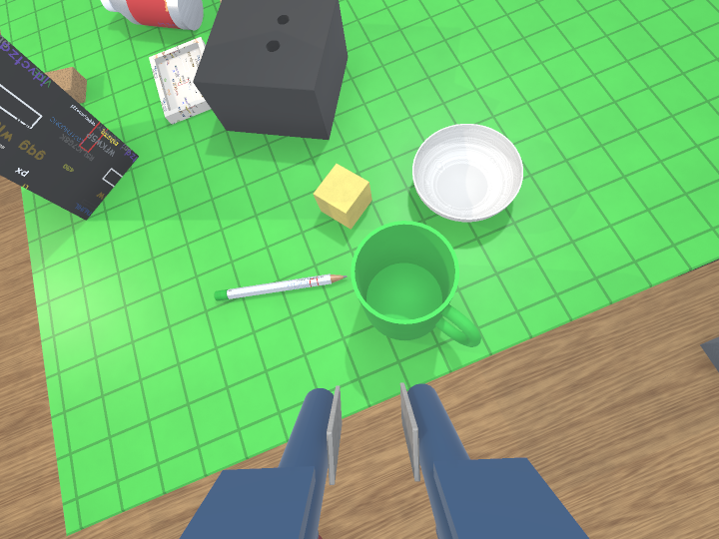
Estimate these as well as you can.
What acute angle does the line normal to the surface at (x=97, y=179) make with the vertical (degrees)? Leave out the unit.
90
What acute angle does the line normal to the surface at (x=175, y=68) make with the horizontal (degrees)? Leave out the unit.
90
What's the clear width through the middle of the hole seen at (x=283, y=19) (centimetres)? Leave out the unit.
1.3
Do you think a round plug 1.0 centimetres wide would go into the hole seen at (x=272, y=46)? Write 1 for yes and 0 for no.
1
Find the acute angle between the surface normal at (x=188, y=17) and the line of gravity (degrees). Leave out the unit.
89
